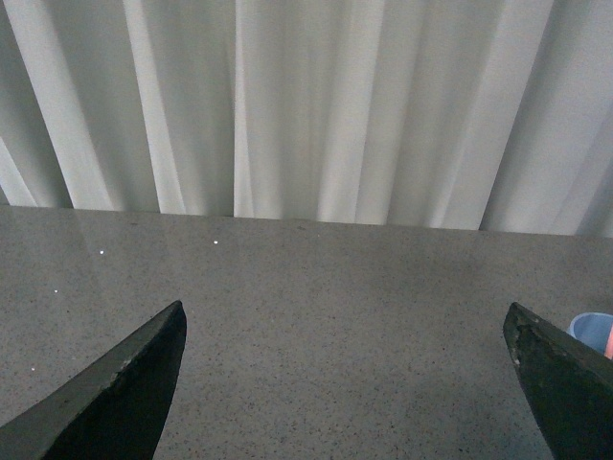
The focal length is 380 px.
the point at (x=94, y=309) or the blue cup seen at (x=586, y=328) farther away - The point at (x=94, y=309).
real distance the point at (x=443, y=116) to the blue cup seen at (x=586, y=328) - 36.5 cm.
the point at (x=362, y=297) or the point at (x=487, y=195) farther away - The point at (x=487, y=195).
the point at (x=318, y=169) → the point at (x=227, y=137) length - 16.4 cm.
measured depth of the point at (x=443, y=116) - 59.2 cm.
